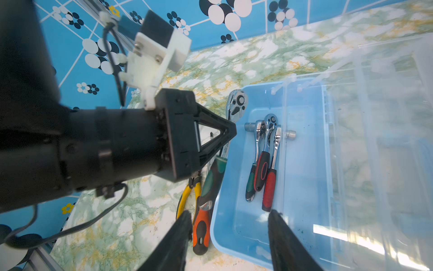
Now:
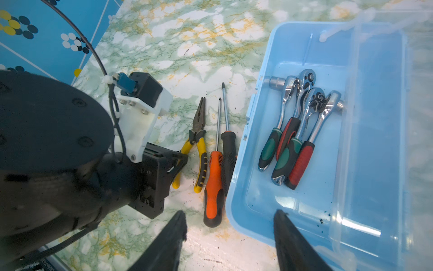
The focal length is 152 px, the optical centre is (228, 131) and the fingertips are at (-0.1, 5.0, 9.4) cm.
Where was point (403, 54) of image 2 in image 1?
[323, 99]
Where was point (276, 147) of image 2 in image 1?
[254, 178]
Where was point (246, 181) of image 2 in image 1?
[233, 210]
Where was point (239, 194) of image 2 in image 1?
[227, 222]
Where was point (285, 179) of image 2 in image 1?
[261, 203]
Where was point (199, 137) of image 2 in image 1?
[196, 182]
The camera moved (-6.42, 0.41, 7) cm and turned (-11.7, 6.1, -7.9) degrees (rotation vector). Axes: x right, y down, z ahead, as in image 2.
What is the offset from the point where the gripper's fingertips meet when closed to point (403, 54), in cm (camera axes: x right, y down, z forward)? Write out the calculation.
In image 1: (323, 99)
Lens distortion: small
Corrected for the turn = (323, 99) rotated by (11.7, -6.1, 7.9) degrees = (312, 80)
Disparity in x = 312 - 403 = -91 px
Pixels from centre = 312 - 228 = 84 px
Depth = (focal length * move right - pixels from centre * move ahead) / disparity = (152 * (-6.42) - 84 * 7) / (-91) = (-975.84 - 588) / (-91) = -1563.84 / (-91) = 17.2 cm
Right of the camera ≈ 19.9 cm
Down from the camera ≈ -8.3 cm
From the fingertips = (right, down, depth) - fingertips = (19.9, -8.3, 17.2) - (-0.1, 5.0, 9.4) = (20.0, -13.3, 7.8) cm
Is that point where the fingertips would close? no
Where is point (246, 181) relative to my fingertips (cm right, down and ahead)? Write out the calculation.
In image 1: (233, 210)
Lens distortion: small
Corrected for the turn = (233, 210) rotated by (11.7, -6.1, 7.9) degrees = (209, 173)
Disparity in x = 209 - 246 = -37 px
Pixels from centre = 209 - 228 = -19 px
Depth = (focal length * move right - pixels from centre * move ahead) / disparity = (152 * (-6.42) - (-19) * 7) / (-37) = (-975.84 - (-133)) / (-37) = -842.84 / (-37) = 22.8 cm
Right of the camera ≈ 2.8 cm
Down from the camera ≈ 7.0 cm
From the fingertips = (right, down, depth) - fingertips = (2.8, 7.0, 22.8) - (-0.1, 5.0, 9.4) = (2.9, 2.0, 13.4) cm
Is that point where the fingertips would close? no
